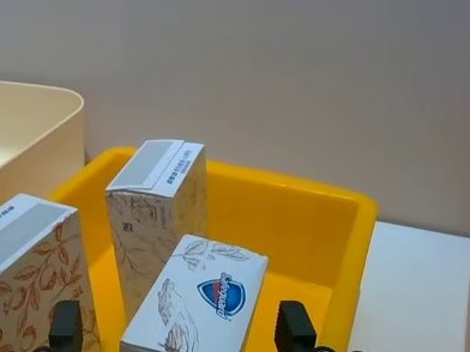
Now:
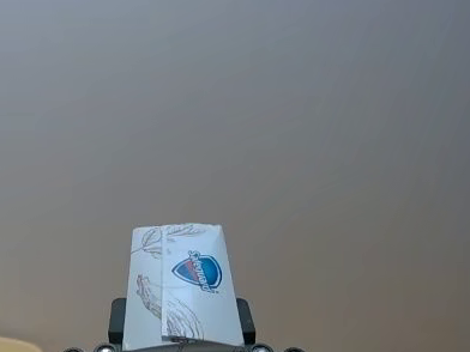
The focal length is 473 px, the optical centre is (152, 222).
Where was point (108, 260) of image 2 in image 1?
out of view
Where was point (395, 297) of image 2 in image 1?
out of view
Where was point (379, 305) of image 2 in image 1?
out of view
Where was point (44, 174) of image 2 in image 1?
out of view
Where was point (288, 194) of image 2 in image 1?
out of view
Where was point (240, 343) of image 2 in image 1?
moved
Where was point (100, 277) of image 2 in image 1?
out of view
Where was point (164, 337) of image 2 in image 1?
moved
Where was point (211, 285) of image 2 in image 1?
moved
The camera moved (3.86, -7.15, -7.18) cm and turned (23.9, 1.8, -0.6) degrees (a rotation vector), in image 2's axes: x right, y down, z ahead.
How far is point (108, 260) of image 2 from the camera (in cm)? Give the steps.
Same point in image 1: out of view, so can't triangulate
Depth by eye ≈ 46.3 cm
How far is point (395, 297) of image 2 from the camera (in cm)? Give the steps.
Same point in image 1: out of view, so can't triangulate
Depth by eye ≈ 37.2 cm
